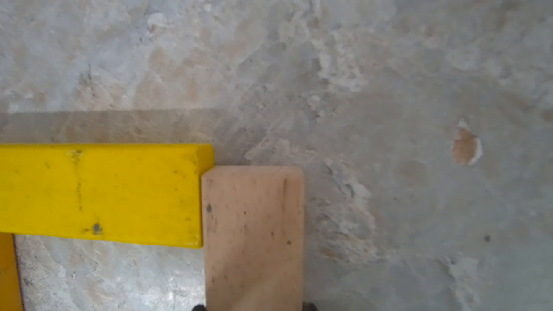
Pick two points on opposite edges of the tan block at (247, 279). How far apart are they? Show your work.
True size ≈ 2.9 cm
Endpoints: (205, 279), (302, 279)
Size in pixels = 302 − 205 = 97 px
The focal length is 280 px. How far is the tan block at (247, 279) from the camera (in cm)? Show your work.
Distance = focal length × true size ÷ size in pixels = 280 × 2.9 ÷ 97 = 8.4 cm
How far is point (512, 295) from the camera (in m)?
0.088
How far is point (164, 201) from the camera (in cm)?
8.9
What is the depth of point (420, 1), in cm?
8.2
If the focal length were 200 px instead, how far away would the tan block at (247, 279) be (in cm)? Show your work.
Distance = focal length × true size ÷ size in pixels = 200 × 2.9 ÷ 97 = 6.0 cm
